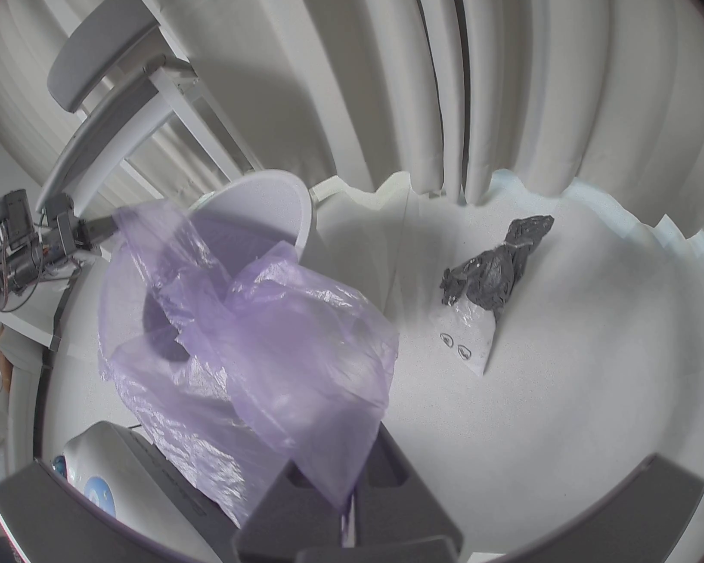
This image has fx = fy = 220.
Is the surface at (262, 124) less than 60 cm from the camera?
yes
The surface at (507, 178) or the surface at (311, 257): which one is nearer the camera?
the surface at (311, 257)
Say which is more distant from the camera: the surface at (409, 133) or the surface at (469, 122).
the surface at (409, 133)
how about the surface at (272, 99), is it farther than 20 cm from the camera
yes
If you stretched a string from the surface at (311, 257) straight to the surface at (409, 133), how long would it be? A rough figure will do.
32 cm
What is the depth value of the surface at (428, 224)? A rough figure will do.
42 cm
